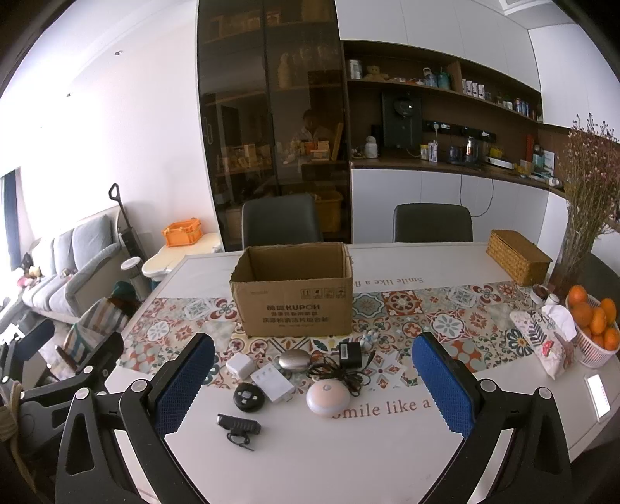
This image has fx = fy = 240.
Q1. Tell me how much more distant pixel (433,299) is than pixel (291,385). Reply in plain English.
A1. The gap is 191 millimetres.

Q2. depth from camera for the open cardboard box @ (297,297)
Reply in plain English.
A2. Depth: 445 millimetres.

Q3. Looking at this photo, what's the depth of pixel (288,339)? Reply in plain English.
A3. About 502 millimetres from the camera.

